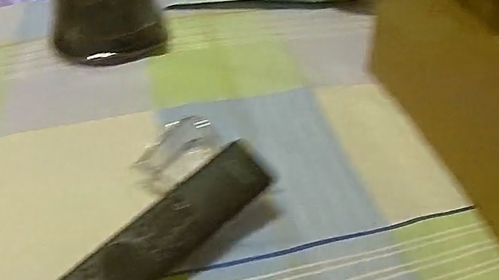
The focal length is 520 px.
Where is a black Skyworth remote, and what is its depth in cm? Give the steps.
Pixel: (184, 219)
Edge pixels: (145, 210), (185, 257)
Size in pixels = sqrt((185 - 145)**2 + (257 - 210)**2) = 62 px
Physical size ~ 3.8 cm
Distance = focal length * physical size / size in pixels = 520 * 3.8 / 62 = 31.9 cm
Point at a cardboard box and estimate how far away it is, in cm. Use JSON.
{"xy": [494, 53], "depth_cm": 29.6}
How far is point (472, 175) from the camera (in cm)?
35.5
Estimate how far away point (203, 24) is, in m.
0.561
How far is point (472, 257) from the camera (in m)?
0.328
